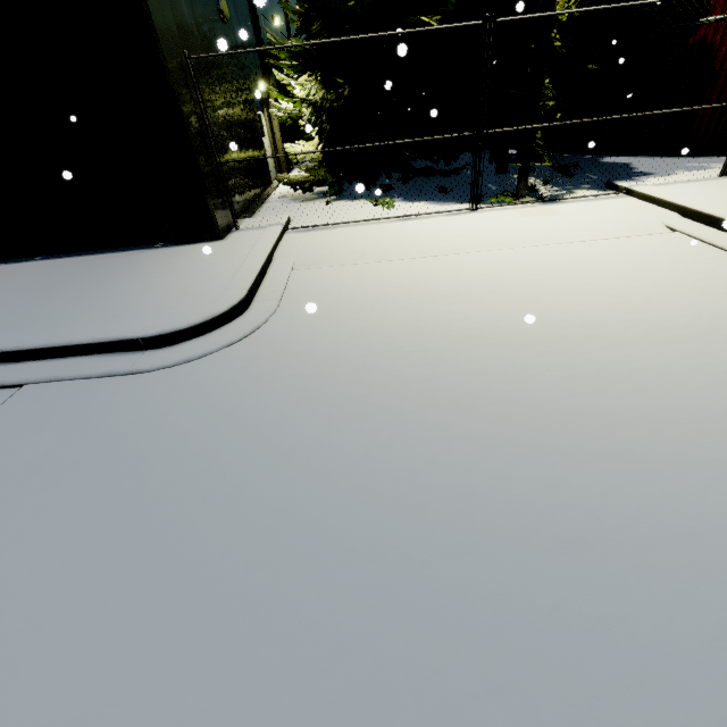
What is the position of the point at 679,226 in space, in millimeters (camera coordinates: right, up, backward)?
(5273, 2281, -6059)

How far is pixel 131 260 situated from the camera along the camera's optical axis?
6.80m

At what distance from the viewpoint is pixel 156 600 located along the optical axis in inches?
85.1

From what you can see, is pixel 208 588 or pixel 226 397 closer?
pixel 208 588

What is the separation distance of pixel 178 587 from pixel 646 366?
419cm

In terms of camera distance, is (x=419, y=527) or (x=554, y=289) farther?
(x=554, y=289)

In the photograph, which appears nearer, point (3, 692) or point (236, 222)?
point (3, 692)

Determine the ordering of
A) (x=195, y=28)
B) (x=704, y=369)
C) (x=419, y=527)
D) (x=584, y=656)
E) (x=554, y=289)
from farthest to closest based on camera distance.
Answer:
(x=195, y=28)
(x=554, y=289)
(x=704, y=369)
(x=419, y=527)
(x=584, y=656)

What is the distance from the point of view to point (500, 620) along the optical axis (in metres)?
1.91

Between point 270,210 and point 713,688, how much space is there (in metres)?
10.7

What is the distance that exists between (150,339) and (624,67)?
11456 millimetres

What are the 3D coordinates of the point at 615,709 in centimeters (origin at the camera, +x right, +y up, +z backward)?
(111, -153, -161)

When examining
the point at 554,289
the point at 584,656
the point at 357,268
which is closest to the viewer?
the point at 584,656

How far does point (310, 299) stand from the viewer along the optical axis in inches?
209

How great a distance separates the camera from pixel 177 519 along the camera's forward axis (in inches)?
102

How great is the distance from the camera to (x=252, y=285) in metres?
5.39

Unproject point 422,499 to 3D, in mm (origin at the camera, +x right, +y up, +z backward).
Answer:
(408, -946, -2533)

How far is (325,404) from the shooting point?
3.42 meters

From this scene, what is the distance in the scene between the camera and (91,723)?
1740 millimetres

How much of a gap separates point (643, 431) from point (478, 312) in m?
2.19

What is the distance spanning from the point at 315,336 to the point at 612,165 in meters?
11.0

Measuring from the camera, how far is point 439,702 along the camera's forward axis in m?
1.68

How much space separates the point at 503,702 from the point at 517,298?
412 centimetres
